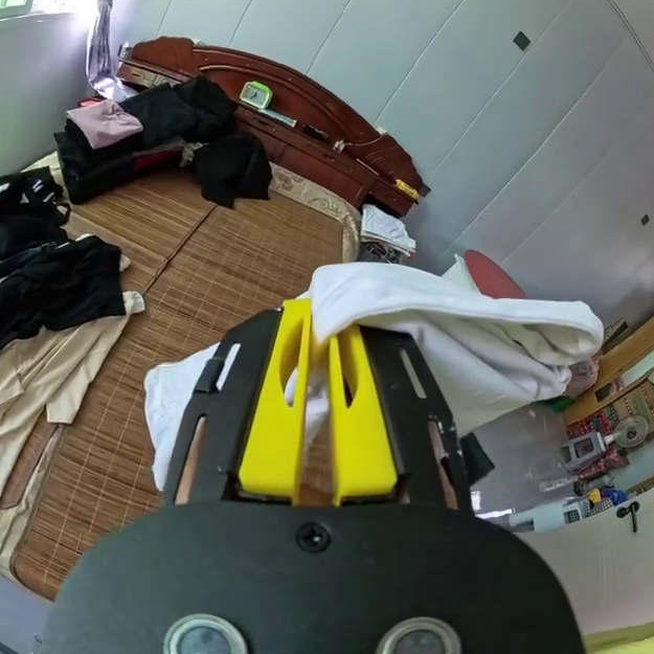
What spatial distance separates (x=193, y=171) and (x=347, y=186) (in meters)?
1.076

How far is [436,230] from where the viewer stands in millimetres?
2457

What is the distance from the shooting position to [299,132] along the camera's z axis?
1768 mm

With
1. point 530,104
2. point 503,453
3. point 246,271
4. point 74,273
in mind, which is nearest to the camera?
point 74,273

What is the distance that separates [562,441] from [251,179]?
4.771m

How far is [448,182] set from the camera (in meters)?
2.123

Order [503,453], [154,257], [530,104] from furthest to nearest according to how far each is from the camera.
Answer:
1. [503,453]
2. [530,104]
3. [154,257]

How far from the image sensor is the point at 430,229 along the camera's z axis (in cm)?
246.1

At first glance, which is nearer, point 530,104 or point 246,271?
point 246,271

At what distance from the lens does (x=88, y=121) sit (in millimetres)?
840

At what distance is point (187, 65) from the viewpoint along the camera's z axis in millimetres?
1468

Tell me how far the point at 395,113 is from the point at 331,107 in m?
0.474

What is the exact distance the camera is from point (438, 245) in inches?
100.95

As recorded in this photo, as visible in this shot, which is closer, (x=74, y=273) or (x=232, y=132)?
(x=74, y=273)

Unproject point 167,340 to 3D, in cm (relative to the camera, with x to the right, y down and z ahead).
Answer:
(-52.8, 5.0, 89.3)

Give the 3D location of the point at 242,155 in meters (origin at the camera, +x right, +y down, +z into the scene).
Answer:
(-0.488, -0.991, 1.482)

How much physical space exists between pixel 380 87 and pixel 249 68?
3.103 ft

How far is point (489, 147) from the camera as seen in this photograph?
1850 mm

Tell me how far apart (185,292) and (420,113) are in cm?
201.9

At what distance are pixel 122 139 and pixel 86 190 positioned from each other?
0.298 meters

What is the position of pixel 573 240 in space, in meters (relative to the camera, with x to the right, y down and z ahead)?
(2.515, -0.827, 2.283)

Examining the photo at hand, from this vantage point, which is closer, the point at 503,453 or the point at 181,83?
the point at 181,83

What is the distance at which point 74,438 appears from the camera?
0.571 metres
